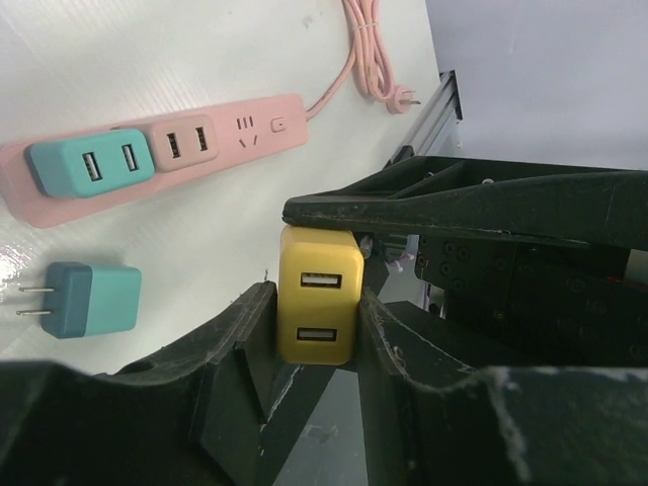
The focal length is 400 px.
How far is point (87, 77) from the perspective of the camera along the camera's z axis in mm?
233

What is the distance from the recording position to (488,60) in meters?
0.637

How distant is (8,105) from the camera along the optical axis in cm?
20.5

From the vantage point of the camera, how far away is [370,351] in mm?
96

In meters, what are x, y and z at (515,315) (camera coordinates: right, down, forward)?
(0.075, 0.028, 0.158)

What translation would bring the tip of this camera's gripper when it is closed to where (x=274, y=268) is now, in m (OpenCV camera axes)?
(-0.047, 0.005, 0.234)

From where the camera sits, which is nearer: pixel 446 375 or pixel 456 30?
pixel 446 375

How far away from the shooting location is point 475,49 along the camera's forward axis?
633mm

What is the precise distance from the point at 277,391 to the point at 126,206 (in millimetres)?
242

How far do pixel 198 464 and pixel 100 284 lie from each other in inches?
7.63

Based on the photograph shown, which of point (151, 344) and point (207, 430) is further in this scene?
point (151, 344)

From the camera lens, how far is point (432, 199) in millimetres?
132

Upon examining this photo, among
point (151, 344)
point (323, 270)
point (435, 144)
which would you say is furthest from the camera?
point (435, 144)

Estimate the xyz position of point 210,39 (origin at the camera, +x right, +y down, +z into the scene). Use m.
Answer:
(-0.089, -0.156, 0.296)

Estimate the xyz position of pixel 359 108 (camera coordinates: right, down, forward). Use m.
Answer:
(0.037, -0.164, 0.470)

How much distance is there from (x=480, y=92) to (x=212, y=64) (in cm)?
53.3

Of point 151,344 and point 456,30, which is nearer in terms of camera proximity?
point 151,344

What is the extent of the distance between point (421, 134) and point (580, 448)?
0.629 metres

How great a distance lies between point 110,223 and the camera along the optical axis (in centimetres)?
25.4

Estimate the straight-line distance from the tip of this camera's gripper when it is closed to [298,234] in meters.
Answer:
0.029

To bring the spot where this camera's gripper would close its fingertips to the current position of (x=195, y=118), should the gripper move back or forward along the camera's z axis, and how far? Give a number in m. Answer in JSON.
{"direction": "forward", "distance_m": 0.065}

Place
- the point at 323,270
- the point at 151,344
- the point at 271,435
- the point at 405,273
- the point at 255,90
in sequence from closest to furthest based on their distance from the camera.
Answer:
1. the point at 323,270
2. the point at 151,344
3. the point at 255,90
4. the point at 271,435
5. the point at 405,273

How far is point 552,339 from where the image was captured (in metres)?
0.148

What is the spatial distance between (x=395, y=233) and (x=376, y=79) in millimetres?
376

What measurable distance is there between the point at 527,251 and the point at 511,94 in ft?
2.008

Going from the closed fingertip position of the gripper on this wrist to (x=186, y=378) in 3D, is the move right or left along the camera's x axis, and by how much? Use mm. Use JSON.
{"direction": "left", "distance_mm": 17}

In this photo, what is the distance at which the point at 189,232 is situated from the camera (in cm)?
30.2
